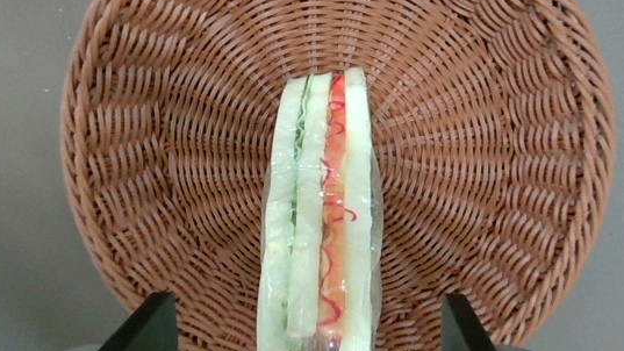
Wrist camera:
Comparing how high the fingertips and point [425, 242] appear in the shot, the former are lower.
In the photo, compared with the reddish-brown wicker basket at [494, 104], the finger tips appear lower.
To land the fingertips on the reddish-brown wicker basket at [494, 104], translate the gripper 100 mm to the right, 65 mm up and 114 mm forward.
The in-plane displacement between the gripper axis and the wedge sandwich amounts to 1 mm to the right and 16 mm up.
